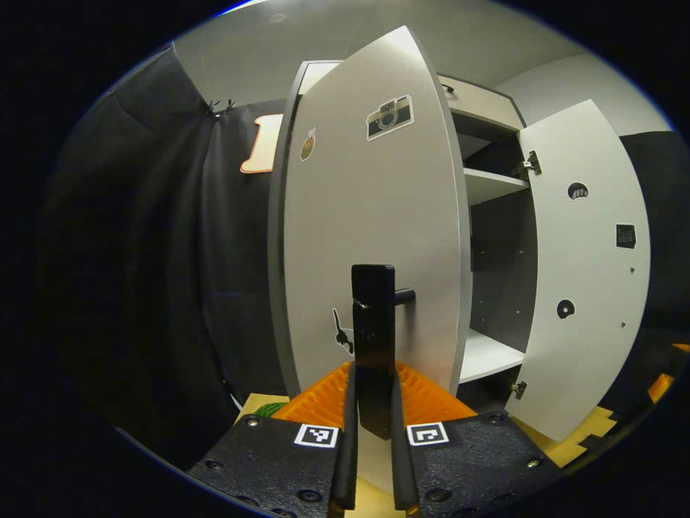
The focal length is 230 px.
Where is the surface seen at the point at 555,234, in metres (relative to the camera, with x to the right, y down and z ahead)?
(0.383, -0.054, 0.287)

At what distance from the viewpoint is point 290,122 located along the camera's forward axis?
29.8 centimetres

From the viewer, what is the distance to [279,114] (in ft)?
2.26

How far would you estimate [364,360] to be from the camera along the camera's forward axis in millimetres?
112

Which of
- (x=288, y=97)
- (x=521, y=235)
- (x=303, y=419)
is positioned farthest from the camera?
(x=521, y=235)

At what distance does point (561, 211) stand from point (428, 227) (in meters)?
0.37

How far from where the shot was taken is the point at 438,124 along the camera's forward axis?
0.380 feet

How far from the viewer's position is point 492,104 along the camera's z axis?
32.3 centimetres

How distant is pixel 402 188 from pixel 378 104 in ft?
0.32

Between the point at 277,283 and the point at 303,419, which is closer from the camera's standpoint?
the point at 303,419

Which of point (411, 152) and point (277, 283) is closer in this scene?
point (411, 152)

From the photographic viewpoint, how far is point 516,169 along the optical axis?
1.224ft

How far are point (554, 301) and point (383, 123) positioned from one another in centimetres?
44.2

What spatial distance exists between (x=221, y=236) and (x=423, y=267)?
0.76 m

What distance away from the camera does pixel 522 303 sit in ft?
1.31

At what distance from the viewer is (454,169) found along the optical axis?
0.370 feet

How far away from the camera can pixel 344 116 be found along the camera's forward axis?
0.19 metres

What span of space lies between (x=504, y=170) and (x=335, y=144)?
18.21 inches

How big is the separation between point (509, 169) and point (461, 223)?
0.48 metres

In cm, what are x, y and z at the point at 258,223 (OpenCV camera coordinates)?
(-29.0, -13.3, 71.9)

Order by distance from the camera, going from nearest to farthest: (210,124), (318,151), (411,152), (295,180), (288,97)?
(411,152) < (318,151) < (295,180) < (288,97) < (210,124)

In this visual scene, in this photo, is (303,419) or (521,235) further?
(521,235)

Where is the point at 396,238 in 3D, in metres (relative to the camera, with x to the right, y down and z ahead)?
(0.033, -0.015, 0.144)
